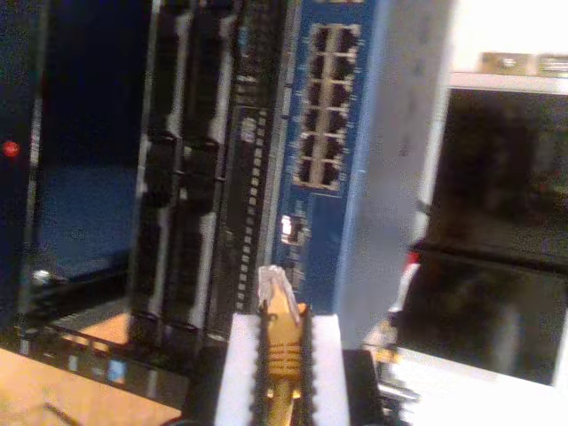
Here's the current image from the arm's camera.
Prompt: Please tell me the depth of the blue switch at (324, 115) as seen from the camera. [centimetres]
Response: 29.9 cm

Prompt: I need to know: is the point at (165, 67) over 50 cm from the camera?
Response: no

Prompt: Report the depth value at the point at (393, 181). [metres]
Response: 0.392 m

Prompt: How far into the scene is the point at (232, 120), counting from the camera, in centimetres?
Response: 30.8 cm

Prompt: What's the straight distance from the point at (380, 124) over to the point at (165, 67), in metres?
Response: 0.132 m

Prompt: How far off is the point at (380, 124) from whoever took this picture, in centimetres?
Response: 32.5 cm

